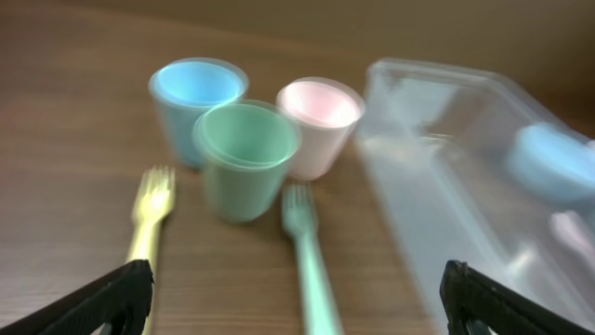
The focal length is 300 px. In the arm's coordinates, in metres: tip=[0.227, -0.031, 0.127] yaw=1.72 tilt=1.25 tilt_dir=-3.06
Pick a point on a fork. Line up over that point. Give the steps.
Fork: pixel (153, 204)
Spot straight below the gripper: below the picture
Error right in the picture ≈ -0.099 m
Error up in the picture ≈ 0.119 m
Picture right, in the arm's axes = (cos(yaw), sin(yaw)) = (cos(1.72), sin(1.72)) = (-0.149, 0.989)
Picture up, in the arm's axes = (-sin(yaw), cos(yaw)) = (-0.989, -0.149)
Move = error right × picture right + error up × picture up = -0.099 × (-0.149, 0.989) + 0.119 × (-0.989, -0.149) = (-0.103, -0.116) m
Target = tip + move = (0.227, -0.031) + (-0.103, -0.116) = (0.124, -0.147) m
Distance to move = √((-0.103)² + (-0.116)²) = 0.155 m
Already lined up (within 0.02 m)? 0.155 ≥ 0.02, so no
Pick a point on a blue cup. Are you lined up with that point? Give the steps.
Blue cup: pixel (199, 84)
Spot straight below the gripper: below the picture
Error right in the picture ≈ -0.086 m
Error up in the picture ≈ 0.230 m
Picture right, in the arm's axes = (cos(yaw), sin(yaw)) = (cos(1.72), sin(1.72)) = (-0.149, 0.989)
Picture up, in the arm's axes = (-sin(yaw), cos(yaw)) = (-0.989, -0.149)
Move = error right × picture right + error up × picture up = -0.086 × (-0.149, 0.989) + 0.230 × (-0.989, -0.149) = (-0.215, -0.119) m
Target = tip + move = (0.227, -0.031) + (-0.215, -0.119) = (0.012, -0.150) m
Distance to move = √((-0.215)² + (-0.119)²) = 0.246 m
Lined up (within 0.02 m)? 0.246 ≥ 0.02, so no
